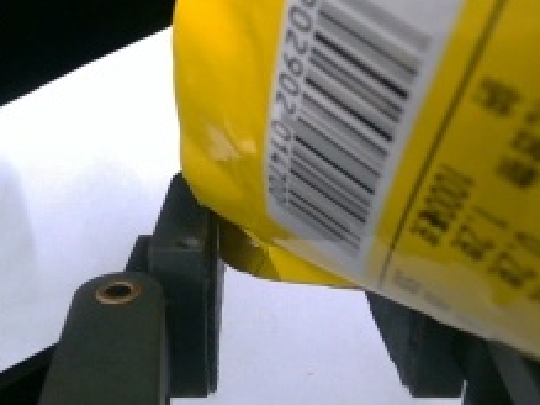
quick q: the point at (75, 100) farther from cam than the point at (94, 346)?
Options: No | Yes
Yes

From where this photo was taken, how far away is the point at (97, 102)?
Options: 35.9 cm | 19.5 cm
35.9 cm

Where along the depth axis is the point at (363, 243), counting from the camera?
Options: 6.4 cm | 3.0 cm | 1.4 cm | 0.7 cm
6.4 cm

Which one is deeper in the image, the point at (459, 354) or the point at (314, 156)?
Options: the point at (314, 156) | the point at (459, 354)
the point at (459, 354)

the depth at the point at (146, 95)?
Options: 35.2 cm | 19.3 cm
35.2 cm

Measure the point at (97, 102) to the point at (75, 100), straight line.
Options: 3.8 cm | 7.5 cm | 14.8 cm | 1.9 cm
1.9 cm

